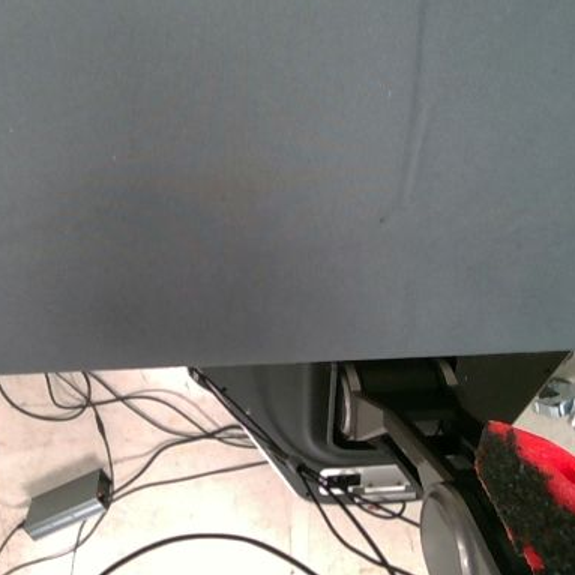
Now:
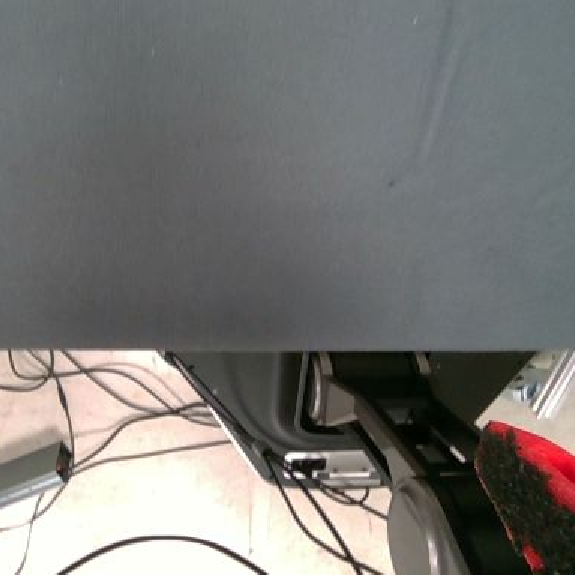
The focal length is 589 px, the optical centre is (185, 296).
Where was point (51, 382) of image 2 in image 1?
[89, 410]
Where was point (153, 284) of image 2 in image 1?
[192, 312]
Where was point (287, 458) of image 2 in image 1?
[322, 474]
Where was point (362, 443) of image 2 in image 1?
[394, 456]
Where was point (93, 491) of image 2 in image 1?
[134, 517]
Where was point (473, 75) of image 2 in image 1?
[441, 132]
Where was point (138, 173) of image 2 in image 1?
[177, 224]
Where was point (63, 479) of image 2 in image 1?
[104, 506]
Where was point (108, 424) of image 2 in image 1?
[146, 449]
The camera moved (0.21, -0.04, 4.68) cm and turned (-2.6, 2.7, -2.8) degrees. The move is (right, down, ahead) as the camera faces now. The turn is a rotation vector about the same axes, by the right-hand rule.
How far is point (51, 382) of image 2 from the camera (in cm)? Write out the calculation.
In image 1: (89, 410)
Lens distortion: small
With the camera's turn undone = (89, 410) rotated by (2.6, -2.7, 2.8) degrees = (56, 378)
Parallax in x = 56 - 51 = 5 px, too small to triangulate
Depth ≈ 136.1 cm
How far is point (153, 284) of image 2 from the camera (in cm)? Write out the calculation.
In image 1: (192, 312)
Lens distortion: small
With the camera's turn undone = (192, 312) rotated by (2.6, -2.7, 2.8) degrees = (164, 285)
Parallax in x = 164 - 153 = 11 px
Pixels from centre = 164 - 185 = -21 px
Depth = (focal length × move right - pixels from centre × move ahead) / parallax = (589 × 0.21 - (-21) × 4.68) / 11 = (123.69 - (-98.28)) / 11 = 221.97 / 11 = 20.2 cm
